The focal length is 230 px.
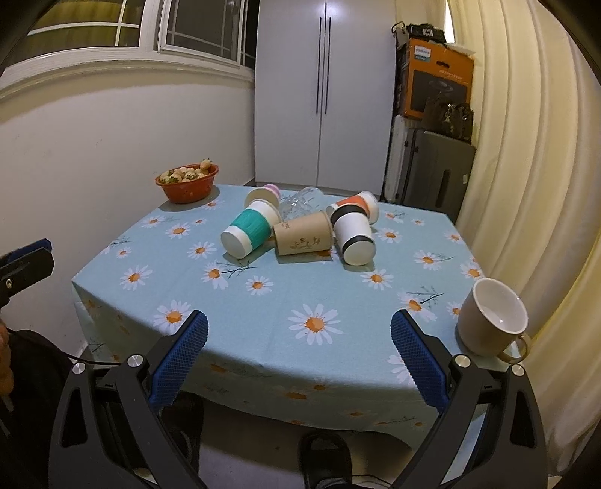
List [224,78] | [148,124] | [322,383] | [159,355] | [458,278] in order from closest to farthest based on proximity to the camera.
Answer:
[159,355]
[322,383]
[458,278]
[148,124]
[224,78]

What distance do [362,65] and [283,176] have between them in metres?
1.07

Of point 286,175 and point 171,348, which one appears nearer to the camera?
point 171,348

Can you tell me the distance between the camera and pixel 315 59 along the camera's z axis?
1.20 metres

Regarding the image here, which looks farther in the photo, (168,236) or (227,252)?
(168,236)

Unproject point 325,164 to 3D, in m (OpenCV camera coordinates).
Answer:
(0.210, -0.641, 1.648)

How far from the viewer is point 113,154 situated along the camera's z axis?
55.2 centimetres

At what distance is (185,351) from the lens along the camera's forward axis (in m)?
0.08

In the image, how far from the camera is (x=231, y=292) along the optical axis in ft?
1.03

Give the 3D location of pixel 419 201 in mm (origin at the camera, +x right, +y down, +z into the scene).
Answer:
(676, -271, 1138)

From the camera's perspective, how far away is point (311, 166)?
168.1cm

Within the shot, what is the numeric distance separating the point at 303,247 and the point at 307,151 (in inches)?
57.13

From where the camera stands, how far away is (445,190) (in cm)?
105.0

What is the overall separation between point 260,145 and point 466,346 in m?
1.78

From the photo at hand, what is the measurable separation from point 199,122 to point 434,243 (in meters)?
1.18

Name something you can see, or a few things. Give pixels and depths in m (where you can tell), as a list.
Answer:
- brown paper cup [303,238]: 0.361 m
- beige mug [492,318]
- teal-banded cup [251,233]: 0.360 m

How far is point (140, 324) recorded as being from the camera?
0.26 m

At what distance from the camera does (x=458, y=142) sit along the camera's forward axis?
35.07 inches
